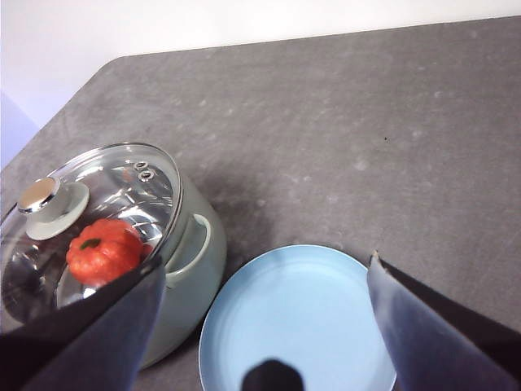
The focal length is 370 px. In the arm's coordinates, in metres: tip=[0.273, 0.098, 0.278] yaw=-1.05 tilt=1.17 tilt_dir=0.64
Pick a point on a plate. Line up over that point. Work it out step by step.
Plate: at (297, 318)
Where the gripper would land: below the image
Gap right in the image ≈ -0.034 m
Gap up in the image ≈ 0.105 m
Image right, in the arm's axes = (cos(yaw), sin(yaw)) = (cos(-1.05), sin(-1.05)) = (0.498, -0.867)
Image up, in the arm's axes = (-sin(yaw), cos(yaw)) = (0.867, 0.498)
Move = gap right × image right + gap up × image up = -0.034 × (0.498, -0.867) + 0.105 × (0.867, 0.498) = (0.074, 0.082) m
Target = tip + move = (0.273, 0.098) + (0.074, 0.082) = (0.347, 0.180) m
Length of the move = √(0.074² + 0.082²) = 0.110 m
Lined up to begin with (within 0.02 m)? 0.110 ≥ 0.02, so no
